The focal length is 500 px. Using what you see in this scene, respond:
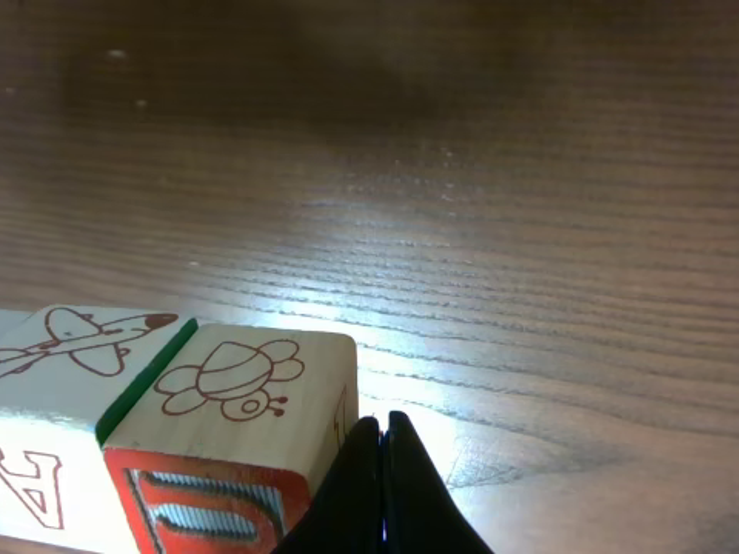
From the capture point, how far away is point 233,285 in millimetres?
183

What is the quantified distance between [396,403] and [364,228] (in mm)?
67

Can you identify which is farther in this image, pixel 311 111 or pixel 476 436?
pixel 476 436

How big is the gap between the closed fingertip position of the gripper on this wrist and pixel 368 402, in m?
0.094

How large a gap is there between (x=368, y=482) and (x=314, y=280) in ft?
0.379

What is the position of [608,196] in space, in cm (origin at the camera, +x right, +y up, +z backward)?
(7.6, 2.6, -15.8)

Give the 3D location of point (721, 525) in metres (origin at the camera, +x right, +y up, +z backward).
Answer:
(0.129, -0.091, -0.181)

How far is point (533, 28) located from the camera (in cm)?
14.9

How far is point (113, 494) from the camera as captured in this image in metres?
0.080

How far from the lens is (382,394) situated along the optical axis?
0.186 metres

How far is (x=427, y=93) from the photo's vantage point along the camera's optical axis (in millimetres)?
158

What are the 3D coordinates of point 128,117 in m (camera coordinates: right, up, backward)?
(-0.084, 0.056, -0.173)

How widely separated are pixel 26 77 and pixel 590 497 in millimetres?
254

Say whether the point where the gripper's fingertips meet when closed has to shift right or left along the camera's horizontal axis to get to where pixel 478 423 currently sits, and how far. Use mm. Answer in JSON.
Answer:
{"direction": "right", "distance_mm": 40}

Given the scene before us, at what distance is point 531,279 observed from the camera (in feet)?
0.551

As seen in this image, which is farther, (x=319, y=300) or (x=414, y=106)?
(x=319, y=300)

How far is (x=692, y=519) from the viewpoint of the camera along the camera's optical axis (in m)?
0.182

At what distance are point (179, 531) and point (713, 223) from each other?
0.553 ft

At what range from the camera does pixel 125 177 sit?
0.179 meters

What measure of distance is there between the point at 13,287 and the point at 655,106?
23.9cm

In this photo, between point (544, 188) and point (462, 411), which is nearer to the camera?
point (544, 188)

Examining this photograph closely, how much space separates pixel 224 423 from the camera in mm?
79

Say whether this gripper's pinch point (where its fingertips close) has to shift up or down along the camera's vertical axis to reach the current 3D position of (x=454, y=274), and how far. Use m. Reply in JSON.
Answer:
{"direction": "up", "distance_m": 0.035}

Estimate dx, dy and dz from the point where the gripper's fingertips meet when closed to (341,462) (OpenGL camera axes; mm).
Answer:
(-4, 7, 22)
